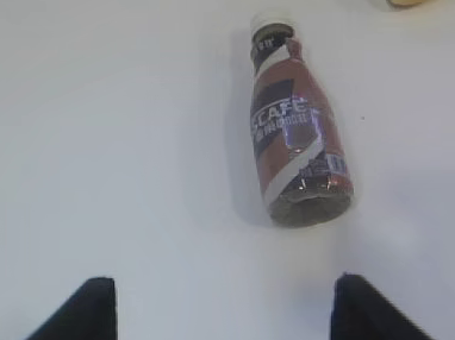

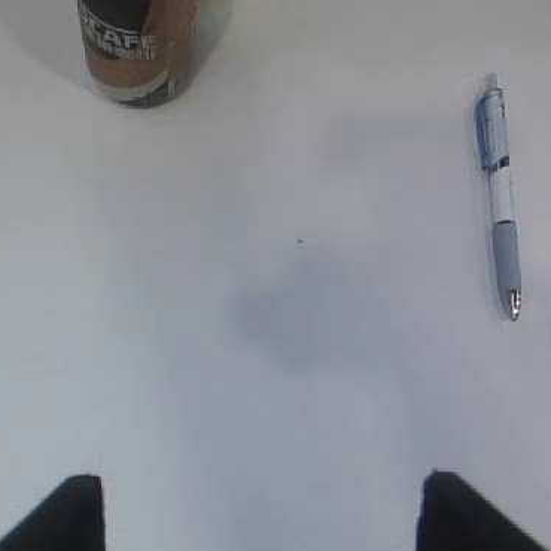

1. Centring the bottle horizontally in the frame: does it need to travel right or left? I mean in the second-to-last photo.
left
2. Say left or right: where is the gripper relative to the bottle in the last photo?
right
